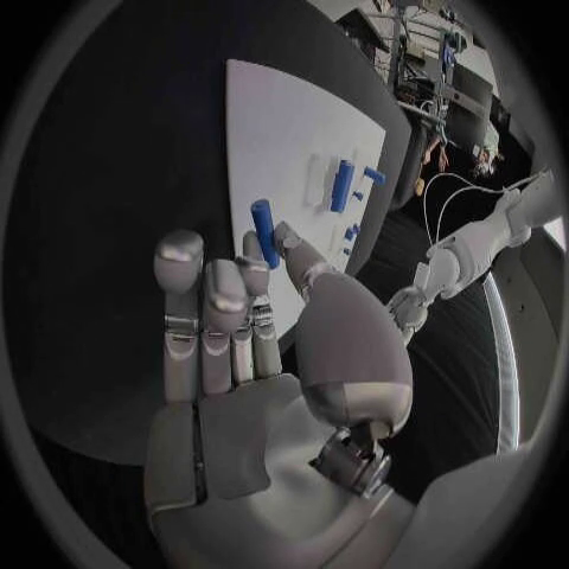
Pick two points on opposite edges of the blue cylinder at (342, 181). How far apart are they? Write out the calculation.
Real size ≈ 6.3 cm
Opposite edges: (335, 211), (347, 161)
Apparent size = sqrt((347 - 335)^2 + (211 - 161)^2) = 51 px
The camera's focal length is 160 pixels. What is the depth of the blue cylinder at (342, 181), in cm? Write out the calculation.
Distance from the camera = focal length * real size / apparent size = 160 * 6.3 / 51 = 19.8 cm
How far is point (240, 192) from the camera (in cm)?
13.7
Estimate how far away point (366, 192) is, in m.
0.337
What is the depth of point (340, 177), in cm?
19.3
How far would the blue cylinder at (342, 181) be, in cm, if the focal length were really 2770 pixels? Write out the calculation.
Distance from the camera = focal length * real size / apparent size = 2770 * 6.3 / 51 = 342.2 cm
